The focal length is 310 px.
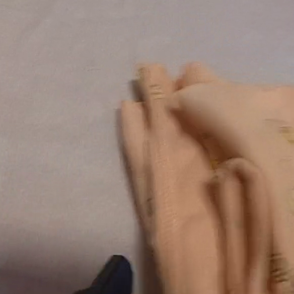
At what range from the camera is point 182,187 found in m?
0.128

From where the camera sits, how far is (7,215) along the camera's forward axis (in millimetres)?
140

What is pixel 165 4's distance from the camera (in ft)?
0.931

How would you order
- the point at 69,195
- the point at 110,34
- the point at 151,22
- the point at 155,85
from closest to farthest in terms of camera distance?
the point at 69,195 < the point at 155,85 < the point at 110,34 < the point at 151,22

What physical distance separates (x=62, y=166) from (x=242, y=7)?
0.280 metres

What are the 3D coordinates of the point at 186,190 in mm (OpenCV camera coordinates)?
(16, 18, 128)

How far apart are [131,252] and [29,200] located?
57 mm

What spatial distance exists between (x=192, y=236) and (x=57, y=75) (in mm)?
139

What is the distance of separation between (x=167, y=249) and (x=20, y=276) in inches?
2.79

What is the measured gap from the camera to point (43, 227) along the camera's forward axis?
5.50 inches

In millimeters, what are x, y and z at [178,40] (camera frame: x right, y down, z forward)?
(22, -89, 248)

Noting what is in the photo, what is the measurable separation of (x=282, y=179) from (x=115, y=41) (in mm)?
166

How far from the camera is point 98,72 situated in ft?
0.672

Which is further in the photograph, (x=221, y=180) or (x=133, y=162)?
(x=133, y=162)

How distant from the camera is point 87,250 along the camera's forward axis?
13.6 cm

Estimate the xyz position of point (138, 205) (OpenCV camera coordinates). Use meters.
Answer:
(-0.005, 0.029, 0.154)

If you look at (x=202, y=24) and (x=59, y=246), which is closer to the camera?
(x=59, y=246)

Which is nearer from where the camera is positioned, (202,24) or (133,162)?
(133,162)

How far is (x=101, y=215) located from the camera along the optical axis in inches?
5.78

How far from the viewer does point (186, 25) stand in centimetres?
26.6

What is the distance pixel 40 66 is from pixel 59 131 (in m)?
0.060

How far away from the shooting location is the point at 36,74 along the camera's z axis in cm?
19.5

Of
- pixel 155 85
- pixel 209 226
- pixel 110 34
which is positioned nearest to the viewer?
pixel 209 226
